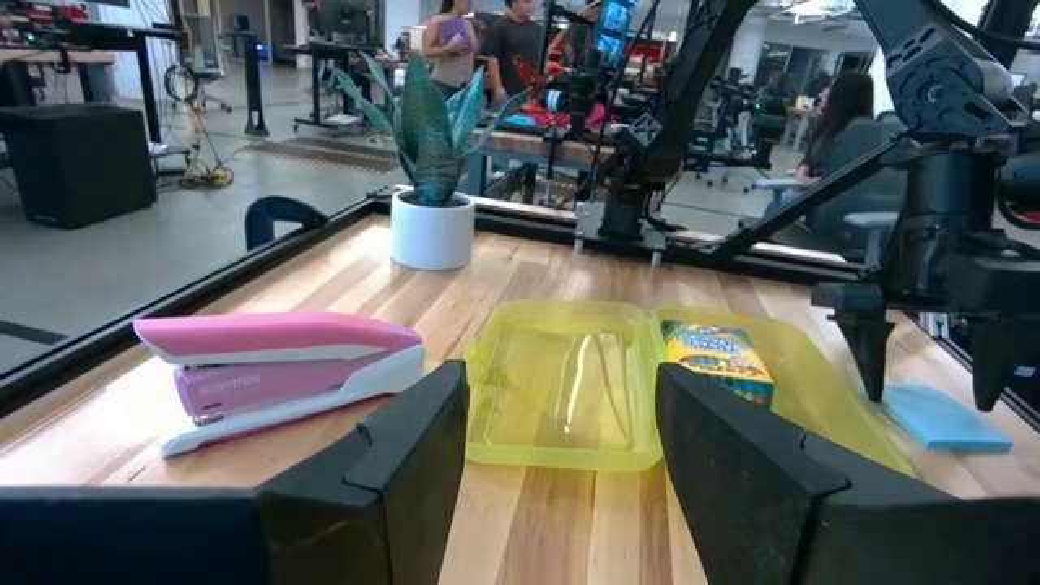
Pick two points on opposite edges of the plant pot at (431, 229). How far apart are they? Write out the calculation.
Physical size ≈ 9.2 cm
Opposite edges: (391, 228), (472, 233)
Size in the image = √((472 − 391)² + (233 − 228)²) = 81 px
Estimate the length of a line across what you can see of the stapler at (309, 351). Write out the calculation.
Physical size ≈ 14.3 cm
Opposite edges: (177, 382), (409, 329)
Size in the image = √((409 − 177)² + (382 − 329)²) = 238 px
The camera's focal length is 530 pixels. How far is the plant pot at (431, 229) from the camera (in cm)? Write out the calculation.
Depth = focal length × physical size ÷ size in the image = 530 × 9.2 ÷ 81 = 60.2 cm
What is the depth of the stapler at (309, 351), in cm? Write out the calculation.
Depth = focal length × physical size ÷ size in the image = 530 × 14.3 ÷ 238 = 31.8 cm
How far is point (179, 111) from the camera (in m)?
3.96
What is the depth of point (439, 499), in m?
0.08
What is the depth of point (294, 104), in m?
4.88
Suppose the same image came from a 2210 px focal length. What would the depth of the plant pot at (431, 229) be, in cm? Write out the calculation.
Depth = focal length × physical size ÷ size in the image = 2210 × 9.2 ÷ 81 = 251.0 cm
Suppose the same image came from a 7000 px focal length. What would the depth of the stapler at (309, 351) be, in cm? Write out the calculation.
Depth = focal length × physical size ÷ size in the image = 7000 × 14.3 ÷ 238 = 420.6 cm
